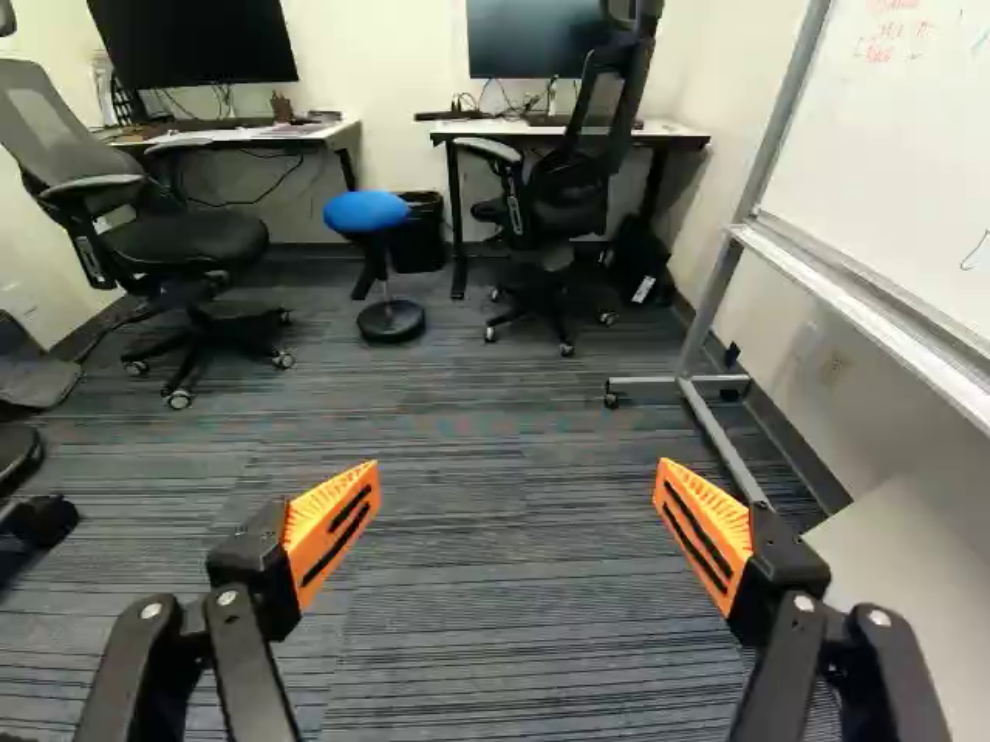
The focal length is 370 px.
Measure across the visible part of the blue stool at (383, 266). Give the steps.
Physical size ≈ 61.2 cm
Edges: (360, 192), (407, 339)
Size in the image = √((407 − 360)² + (339 − 192)²) = 154 px
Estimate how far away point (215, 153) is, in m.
2.03
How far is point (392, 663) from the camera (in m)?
0.81
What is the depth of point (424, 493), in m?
1.14
